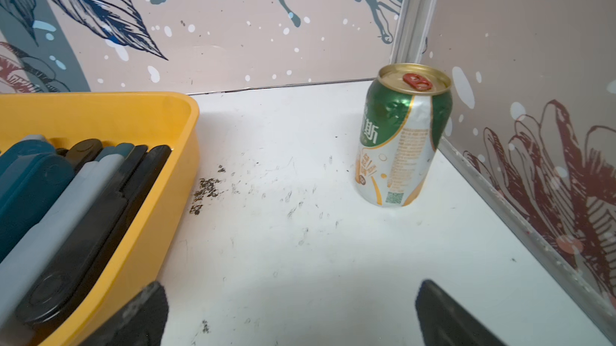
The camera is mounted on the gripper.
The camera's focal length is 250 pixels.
How far is the can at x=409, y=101 laterally from where the fingertips are? No need to be exact. Write numbers in words.
Answer:
Right three inches
Along the approach direction, how far must the gripper still advance to reach the can? No need to be exact. Write numbers in words.
Answer:
Five inches
In the wrist camera image, does the gripper need to move up or down to point straight at the can?
Answer:
Up
